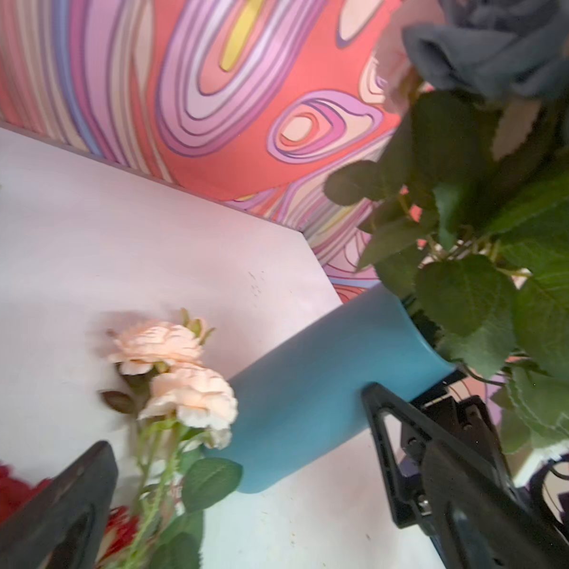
Question: If the photo is flipped horizontally, on which side of the red daisy located at (1, 492) would the blue vase located at (308, 394) appear: right or left?
Answer: left

Question: Would pushing the red daisy located at (1, 492) to the left, as seen from the camera, move it toward the blue vase located at (308, 394)?
Answer: no

Question: After applying np.flipud to the image, which would appear higher, the blue vase located at (308, 394) or the red daisy located at (1, 492)?
Answer: the red daisy

Question: In pixel coordinates where y counts downward from the top row, which of the blue vase located at (308, 394) or the red daisy located at (1, 492) has the smaller y value?
Answer: the blue vase

